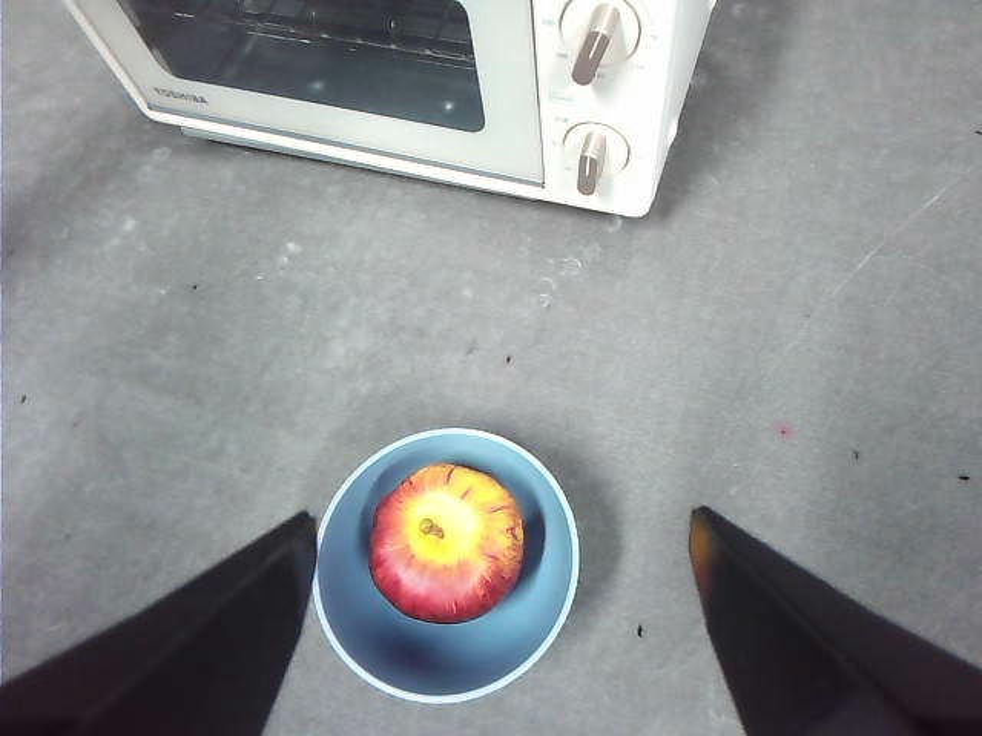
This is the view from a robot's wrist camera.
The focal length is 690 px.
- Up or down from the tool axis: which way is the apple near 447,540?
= down
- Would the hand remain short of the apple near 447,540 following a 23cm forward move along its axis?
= no
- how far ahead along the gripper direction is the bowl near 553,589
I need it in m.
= 0.160
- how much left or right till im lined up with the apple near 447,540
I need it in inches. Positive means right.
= -1.0
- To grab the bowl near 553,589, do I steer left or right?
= right
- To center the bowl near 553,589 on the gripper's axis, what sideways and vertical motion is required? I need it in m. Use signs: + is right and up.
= 0.023, -0.143
